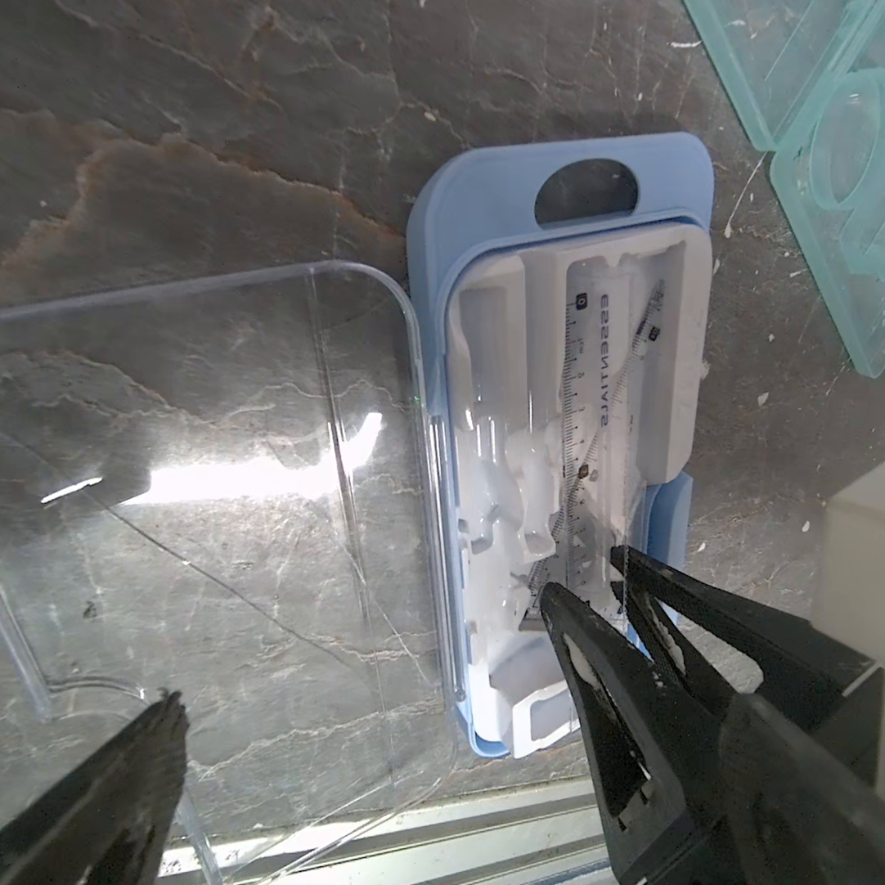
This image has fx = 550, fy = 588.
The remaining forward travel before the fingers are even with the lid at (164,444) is 5.1 cm.
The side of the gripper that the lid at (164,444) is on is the left.
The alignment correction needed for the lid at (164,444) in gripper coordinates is 6.8 cm to the left and 2.6 cm up.
